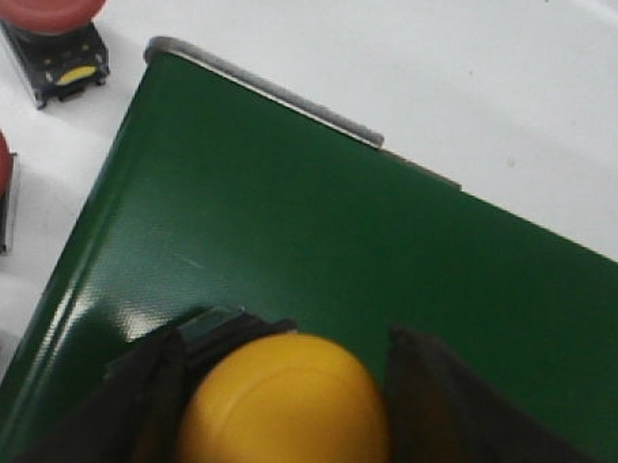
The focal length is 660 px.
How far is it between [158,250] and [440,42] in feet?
0.619

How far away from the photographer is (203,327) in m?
0.138

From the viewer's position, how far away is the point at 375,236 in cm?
21.8

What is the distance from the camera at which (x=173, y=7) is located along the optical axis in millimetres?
279

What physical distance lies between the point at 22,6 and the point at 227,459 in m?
0.149

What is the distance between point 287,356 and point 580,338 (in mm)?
159

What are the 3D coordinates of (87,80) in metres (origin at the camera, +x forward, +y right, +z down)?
(0.244, -0.082, -0.056)

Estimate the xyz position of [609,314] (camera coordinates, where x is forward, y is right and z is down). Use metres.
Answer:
(0.241, 0.106, 0.029)

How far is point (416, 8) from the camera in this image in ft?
1.041

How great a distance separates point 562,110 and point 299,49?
137 millimetres

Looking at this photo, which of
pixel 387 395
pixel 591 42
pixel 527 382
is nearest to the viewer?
pixel 387 395

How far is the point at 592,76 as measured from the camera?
1.129 feet

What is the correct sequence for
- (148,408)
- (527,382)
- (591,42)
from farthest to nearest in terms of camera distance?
(591,42)
(527,382)
(148,408)

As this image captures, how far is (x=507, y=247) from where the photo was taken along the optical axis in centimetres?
23.3

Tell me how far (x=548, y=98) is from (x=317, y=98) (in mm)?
120

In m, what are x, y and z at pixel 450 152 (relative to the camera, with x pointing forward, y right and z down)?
(0.311, 0.065, -0.036)

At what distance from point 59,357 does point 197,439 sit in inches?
3.56

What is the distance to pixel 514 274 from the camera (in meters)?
0.232

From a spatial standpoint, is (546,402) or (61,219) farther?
(61,219)

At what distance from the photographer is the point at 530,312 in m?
0.232

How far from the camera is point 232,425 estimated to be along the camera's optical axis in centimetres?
10.6

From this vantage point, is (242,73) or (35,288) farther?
(35,288)

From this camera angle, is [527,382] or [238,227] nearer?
[238,227]
